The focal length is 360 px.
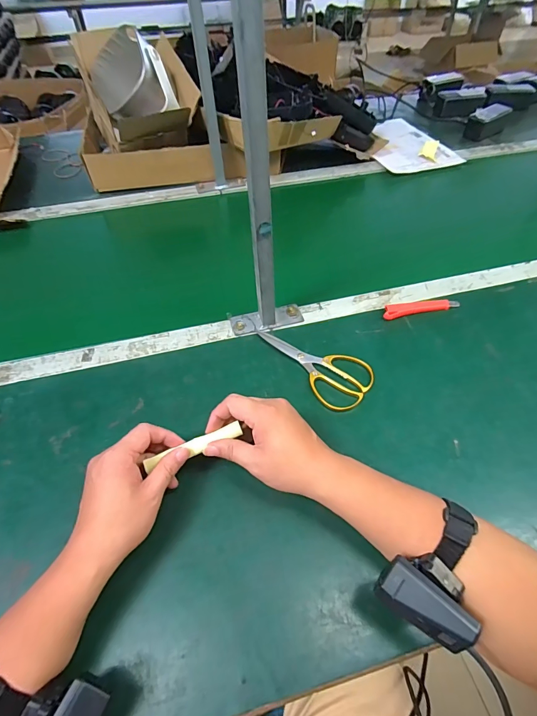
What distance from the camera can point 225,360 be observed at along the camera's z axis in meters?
0.515

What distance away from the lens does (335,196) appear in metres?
1.001

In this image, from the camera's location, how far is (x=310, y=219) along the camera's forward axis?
103.3 cm

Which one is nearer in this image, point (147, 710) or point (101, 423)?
point (147, 710)

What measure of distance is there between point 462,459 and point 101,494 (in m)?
0.384

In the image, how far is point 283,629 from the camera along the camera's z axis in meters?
0.327

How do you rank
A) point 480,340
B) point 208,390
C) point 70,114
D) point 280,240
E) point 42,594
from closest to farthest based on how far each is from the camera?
point 42,594
point 208,390
point 480,340
point 280,240
point 70,114

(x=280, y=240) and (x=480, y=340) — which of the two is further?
(x=280, y=240)

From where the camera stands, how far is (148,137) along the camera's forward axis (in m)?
0.750

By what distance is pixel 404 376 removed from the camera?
493mm

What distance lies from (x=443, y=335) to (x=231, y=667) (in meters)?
0.475

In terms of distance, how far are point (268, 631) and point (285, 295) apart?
3.030 ft

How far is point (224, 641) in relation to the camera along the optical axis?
1.050ft

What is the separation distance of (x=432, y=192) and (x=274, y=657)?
105.3 cm

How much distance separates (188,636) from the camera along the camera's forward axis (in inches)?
12.64

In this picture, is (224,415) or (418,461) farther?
(418,461)

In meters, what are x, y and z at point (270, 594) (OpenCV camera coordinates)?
(0.002, 0.223, 0.344)

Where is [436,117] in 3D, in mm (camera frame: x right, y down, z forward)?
(494, -708, 1072)

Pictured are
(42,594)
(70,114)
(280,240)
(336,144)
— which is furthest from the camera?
(70,114)

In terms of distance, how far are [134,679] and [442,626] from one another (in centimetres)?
25.2

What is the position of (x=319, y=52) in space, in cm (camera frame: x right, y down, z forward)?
(31.0, -185.2, 221.4)

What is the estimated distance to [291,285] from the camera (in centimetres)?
113.5

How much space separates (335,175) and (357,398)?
2.083 feet
